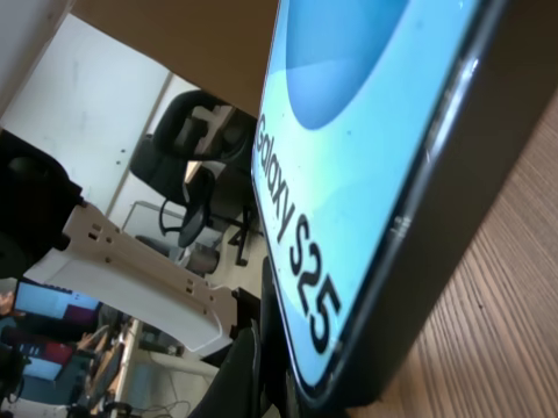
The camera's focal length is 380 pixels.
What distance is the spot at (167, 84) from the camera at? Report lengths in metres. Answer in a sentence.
It's about 2.70 metres away.
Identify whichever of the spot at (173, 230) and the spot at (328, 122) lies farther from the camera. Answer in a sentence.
The spot at (173, 230) is further away.
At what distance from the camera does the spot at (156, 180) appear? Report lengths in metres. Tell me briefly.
2.92 metres.
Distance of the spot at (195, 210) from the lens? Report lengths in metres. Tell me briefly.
3.08 metres.
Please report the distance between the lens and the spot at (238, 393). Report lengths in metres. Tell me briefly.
Roughly 0.06 metres from the viewpoint.
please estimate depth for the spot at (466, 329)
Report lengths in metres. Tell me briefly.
0.34 metres.
